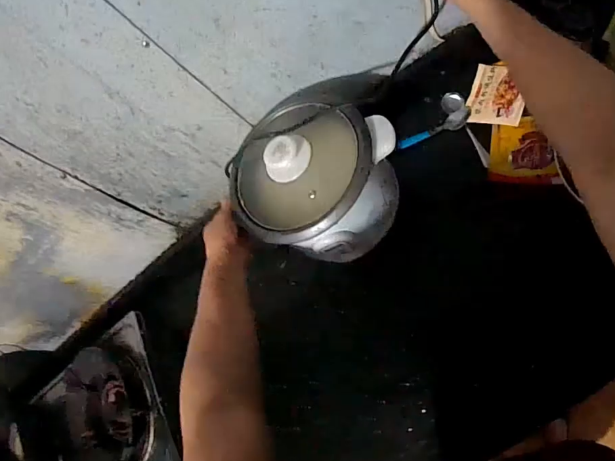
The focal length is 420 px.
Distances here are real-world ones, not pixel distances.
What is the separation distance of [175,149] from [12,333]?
60.7 cm

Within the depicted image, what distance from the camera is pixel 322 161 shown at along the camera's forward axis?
0.490 metres

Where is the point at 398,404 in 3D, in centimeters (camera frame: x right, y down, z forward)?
(12.0, 24.3, 53.4)

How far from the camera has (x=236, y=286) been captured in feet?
1.508

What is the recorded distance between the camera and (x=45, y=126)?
45.3cm

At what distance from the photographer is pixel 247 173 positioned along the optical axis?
54.6 centimetres

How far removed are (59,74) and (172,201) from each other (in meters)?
0.308

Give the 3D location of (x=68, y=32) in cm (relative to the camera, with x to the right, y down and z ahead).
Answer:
(-27.7, -21.0, 37.4)

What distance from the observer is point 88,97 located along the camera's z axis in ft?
1.497

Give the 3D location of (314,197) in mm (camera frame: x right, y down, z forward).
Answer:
(8, -38, 484)

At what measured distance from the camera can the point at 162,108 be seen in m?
0.527

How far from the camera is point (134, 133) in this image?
536mm

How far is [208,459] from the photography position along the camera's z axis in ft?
0.929

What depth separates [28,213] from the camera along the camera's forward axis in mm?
548

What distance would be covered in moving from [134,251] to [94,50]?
420 millimetres
